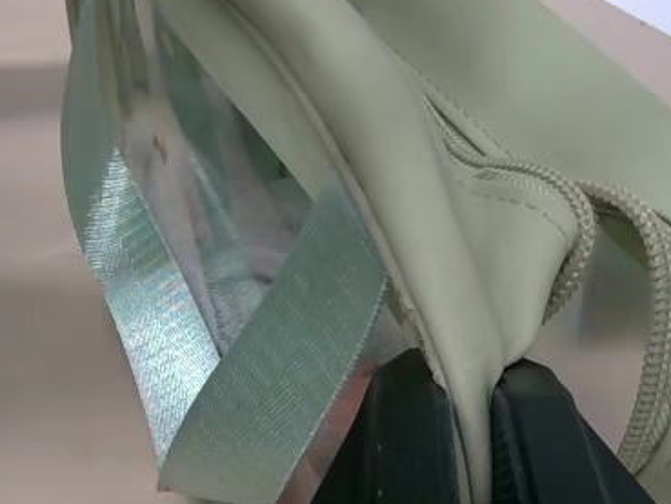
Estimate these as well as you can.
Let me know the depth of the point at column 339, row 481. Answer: 6.9 centimetres
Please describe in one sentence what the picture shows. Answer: The picture shows a close view of black gripper fingers pinching a pale green, bag-like item with a zip, a shiny ribbon-like strap and a transparent section, above a pinkish-beige surface.
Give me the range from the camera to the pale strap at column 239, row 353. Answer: 11.0 centimetres
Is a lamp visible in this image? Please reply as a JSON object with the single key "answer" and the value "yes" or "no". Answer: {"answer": "no"}
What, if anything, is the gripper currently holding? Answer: Pale green, zippered material
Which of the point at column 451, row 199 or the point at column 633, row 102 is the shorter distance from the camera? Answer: the point at column 451, row 199
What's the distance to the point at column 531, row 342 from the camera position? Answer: 8.8 centimetres
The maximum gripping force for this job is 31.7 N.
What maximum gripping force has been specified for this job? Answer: The maximum gripping force specified is 31.7 N.
